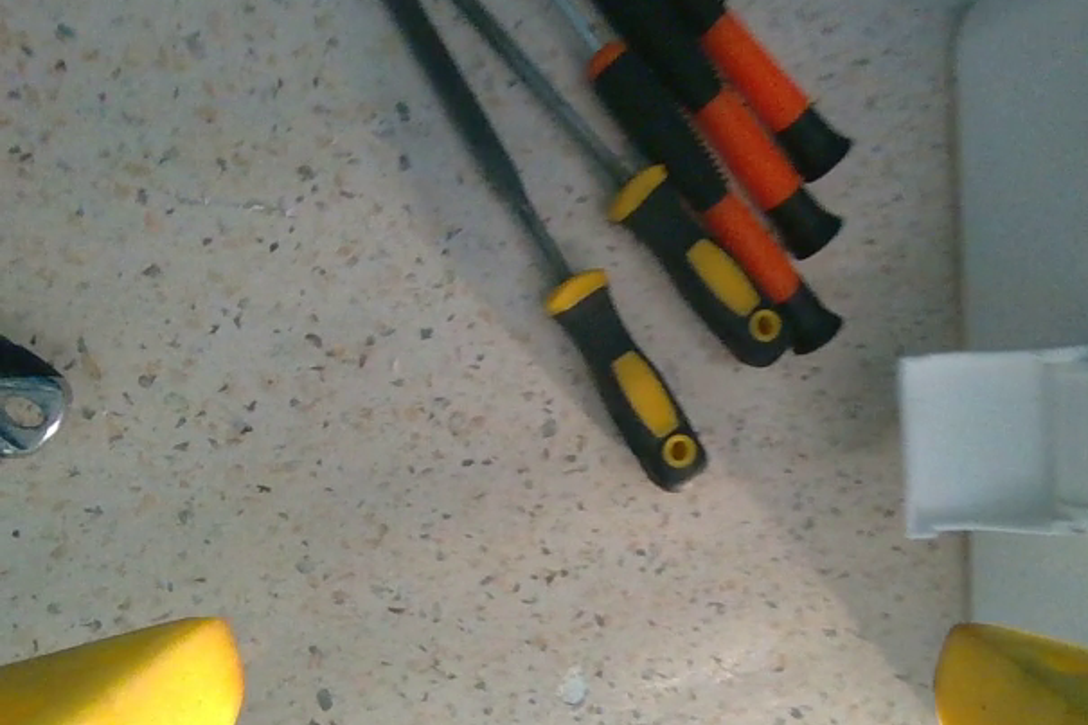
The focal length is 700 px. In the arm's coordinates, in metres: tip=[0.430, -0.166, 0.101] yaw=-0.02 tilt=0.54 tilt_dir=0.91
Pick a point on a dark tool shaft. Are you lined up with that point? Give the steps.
Dark tool shaft: at (464, 112)
Spot straight below the gripper: (468, 525)
Offset right in the image ≈ -0.002 m
Offset up in the image ≈ 0.100 m
Image right, in the arm's axes = (cos(yaw), sin(yaw)) = (cos(-0.02), sin(-0.02)) = (1.000, -0.020)
Image up, in the arm's axes = (-sin(yaw), cos(yaw)) = (0.020, 1.000)
Move = offset right × image right + offset up × image up = -0.002 × (1.000, -0.020) + 0.100 × (0.020, 1.000) = (0.000, 0.100) m
Goal = tip + move = (0.430, -0.166) + (0.000, 0.100) = (0.430, -0.066) m
Length of the move = √(0.000² + 0.100²) = 0.100 m
Lined up (within 0.02 m)? 0.100 ≥ 0.02, so no
